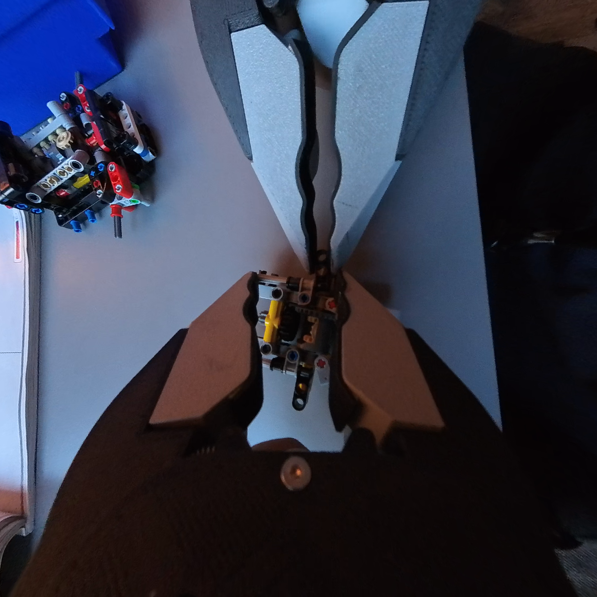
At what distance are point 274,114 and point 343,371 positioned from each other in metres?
0.099

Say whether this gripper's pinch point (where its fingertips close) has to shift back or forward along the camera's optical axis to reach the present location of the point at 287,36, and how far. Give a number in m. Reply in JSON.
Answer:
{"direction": "back", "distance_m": 0.057}

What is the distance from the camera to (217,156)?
18.2 centimetres

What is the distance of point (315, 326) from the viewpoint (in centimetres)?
13.7

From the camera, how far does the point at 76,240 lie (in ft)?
0.664

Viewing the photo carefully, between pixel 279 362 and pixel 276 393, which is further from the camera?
pixel 276 393

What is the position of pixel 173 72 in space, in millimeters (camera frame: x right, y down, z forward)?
(-95, -173, 192)

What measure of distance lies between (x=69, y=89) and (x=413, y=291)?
300 mm

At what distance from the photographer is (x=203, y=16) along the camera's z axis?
3.41 inches

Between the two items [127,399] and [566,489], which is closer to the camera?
[127,399]

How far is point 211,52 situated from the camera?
92mm

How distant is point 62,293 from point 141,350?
3.43 inches

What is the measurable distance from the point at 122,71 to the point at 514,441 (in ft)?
1.498

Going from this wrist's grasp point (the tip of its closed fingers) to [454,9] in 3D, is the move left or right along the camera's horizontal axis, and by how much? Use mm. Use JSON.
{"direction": "right", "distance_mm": 45}

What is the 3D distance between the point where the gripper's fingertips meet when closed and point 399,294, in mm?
63

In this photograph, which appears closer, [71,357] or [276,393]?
[276,393]

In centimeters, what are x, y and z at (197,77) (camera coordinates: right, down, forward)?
(-7.6, -16.6, 18.8)

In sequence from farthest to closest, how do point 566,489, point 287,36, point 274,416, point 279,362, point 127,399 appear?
point 566,489, point 274,416, point 279,362, point 287,36, point 127,399

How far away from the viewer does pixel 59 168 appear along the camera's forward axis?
6.52 inches

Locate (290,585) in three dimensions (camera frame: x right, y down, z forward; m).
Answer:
(-0.001, 0.043, 0.038)

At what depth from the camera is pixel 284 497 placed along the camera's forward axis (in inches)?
1.83

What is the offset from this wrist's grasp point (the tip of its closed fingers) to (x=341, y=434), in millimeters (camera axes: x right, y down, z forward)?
(27, 100, 5)

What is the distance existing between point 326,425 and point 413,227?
0.444ft

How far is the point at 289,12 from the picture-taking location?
9.0 cm

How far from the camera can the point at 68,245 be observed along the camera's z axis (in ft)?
0.668

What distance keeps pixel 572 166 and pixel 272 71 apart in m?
0.189

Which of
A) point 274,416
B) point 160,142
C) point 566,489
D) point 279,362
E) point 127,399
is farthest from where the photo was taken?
point 566,489
